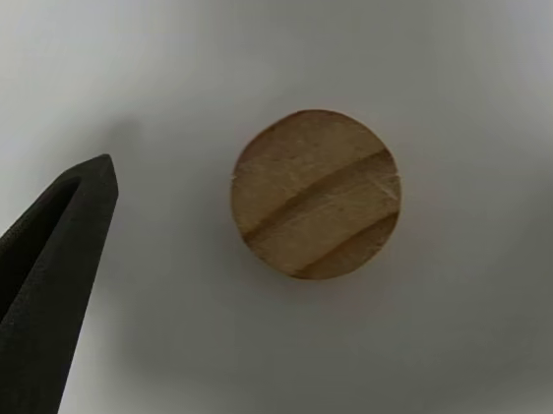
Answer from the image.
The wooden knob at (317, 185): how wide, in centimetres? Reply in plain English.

The wooden knob at (317, 185) has a width of 3.4 centimetres.

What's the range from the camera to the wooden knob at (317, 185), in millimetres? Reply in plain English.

In camera coordinates, the wooden knob at (317, 185) has a depth of 128 millimetres.

